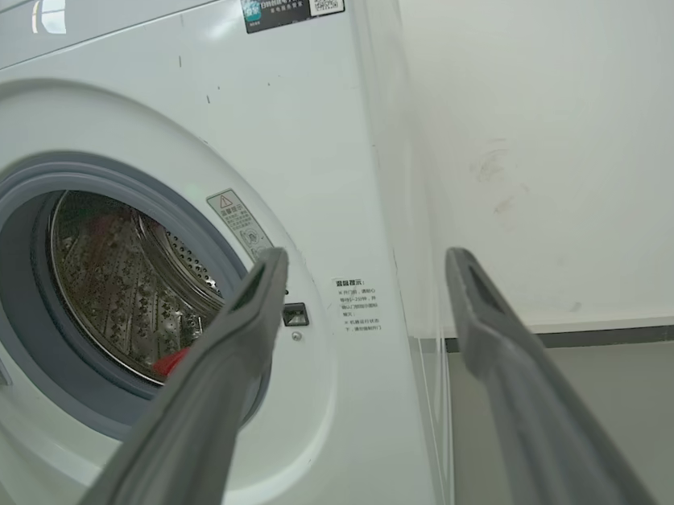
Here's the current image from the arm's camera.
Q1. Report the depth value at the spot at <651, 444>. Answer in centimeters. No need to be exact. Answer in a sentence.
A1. The distance between the lens and the spot at <651, 444> is 65 centimeters.

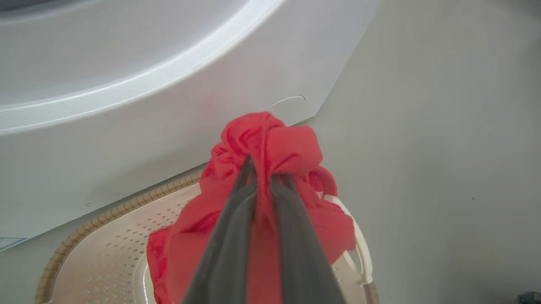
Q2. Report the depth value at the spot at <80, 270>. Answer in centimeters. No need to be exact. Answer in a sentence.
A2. The distance between the lens and the spot at <80, 270> is 21 centimeters.

